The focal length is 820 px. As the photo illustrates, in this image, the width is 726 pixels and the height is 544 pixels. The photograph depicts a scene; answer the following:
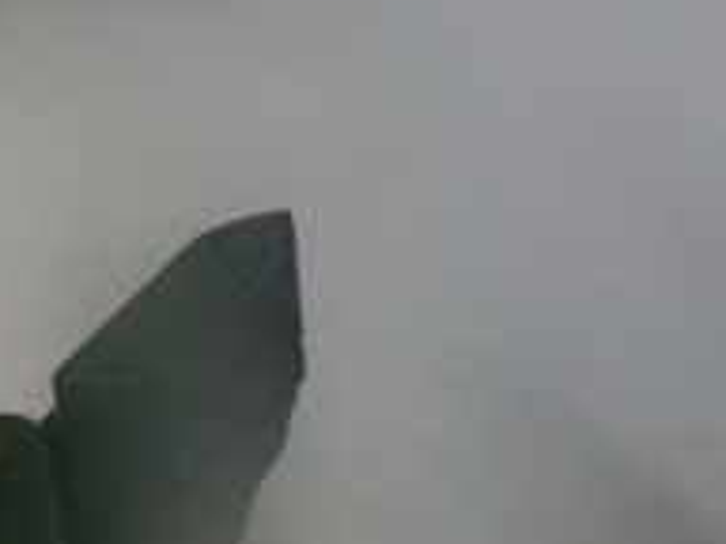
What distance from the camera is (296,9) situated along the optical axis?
0.260m

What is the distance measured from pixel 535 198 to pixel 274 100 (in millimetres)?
83

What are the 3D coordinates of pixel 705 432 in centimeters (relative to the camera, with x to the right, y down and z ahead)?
(6.4, 3.1, 14.9)

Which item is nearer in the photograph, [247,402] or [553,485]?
[247,402]

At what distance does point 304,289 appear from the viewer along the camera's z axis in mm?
190

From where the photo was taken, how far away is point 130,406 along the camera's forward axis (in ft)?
0.229

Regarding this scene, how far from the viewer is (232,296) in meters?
0.082

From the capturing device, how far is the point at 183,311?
80 millimetres

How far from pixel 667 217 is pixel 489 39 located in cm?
8.3

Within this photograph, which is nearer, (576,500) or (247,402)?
(247,402)

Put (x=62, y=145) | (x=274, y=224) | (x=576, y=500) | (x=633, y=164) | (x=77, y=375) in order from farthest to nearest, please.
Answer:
(x=62, y=145) → (x=633, y=164) → (x=576, y=500) → (x=274, y=224) → (x=77, y=375)

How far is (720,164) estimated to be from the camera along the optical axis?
0.187m

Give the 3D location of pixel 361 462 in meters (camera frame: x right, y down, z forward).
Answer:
(0.000, 0.036, 0.161)

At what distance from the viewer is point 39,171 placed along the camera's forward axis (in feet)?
0.765

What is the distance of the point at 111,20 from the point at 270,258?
21.1 centimetres

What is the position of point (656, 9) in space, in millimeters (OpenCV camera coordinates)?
(87, -78, 229)

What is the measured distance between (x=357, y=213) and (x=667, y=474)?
94mm

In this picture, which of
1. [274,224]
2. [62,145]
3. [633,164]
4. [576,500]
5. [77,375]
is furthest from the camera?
[62,145]

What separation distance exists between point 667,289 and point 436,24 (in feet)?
0.380

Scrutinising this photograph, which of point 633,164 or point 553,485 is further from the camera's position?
point 633,164

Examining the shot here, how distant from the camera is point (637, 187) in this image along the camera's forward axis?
18.8 cm

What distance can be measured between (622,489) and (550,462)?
0.046ft

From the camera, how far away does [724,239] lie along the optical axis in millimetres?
174
